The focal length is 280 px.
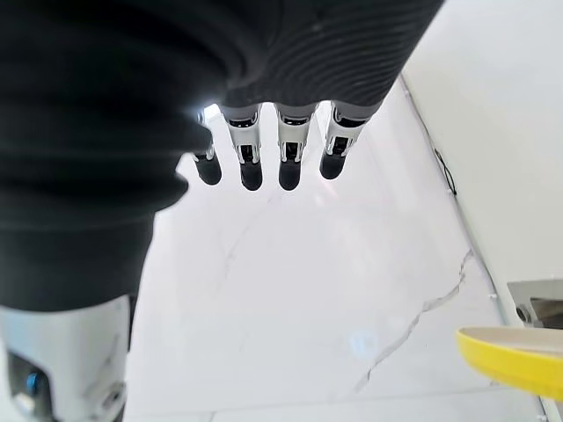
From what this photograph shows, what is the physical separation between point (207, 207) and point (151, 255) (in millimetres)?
268

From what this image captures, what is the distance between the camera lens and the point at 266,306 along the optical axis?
0.72 meters

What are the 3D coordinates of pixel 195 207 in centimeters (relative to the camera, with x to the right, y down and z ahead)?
(-23.3, -5.4, 89.1)

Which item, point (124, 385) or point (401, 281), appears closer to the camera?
point (124, 385)

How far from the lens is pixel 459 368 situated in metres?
0.52

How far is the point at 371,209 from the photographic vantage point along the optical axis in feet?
2.10

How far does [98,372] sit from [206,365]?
2.630 feet

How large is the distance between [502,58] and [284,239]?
1.741ft

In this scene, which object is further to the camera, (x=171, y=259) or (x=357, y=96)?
(x=171, y=259)

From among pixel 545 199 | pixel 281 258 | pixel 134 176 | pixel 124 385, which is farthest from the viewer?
pixel 281 258

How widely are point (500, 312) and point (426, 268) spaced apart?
0.14m

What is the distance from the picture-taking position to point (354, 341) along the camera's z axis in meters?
0.61

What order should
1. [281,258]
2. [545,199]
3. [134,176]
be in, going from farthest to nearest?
[281,258], [545,199], [134,176]

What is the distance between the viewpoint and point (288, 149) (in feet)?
0.54

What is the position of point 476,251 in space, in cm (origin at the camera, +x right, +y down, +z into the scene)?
(40.2, 5.1, 53.7)

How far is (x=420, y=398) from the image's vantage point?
54.6 cm

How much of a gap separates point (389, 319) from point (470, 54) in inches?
19.02

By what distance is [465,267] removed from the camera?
0.54 metres

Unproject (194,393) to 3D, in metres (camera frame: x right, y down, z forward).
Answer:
(-0.204, 0.470, 0.775)

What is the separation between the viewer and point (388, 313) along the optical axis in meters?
0.59

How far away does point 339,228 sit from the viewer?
0.67 m

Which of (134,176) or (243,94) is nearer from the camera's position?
(134,176)
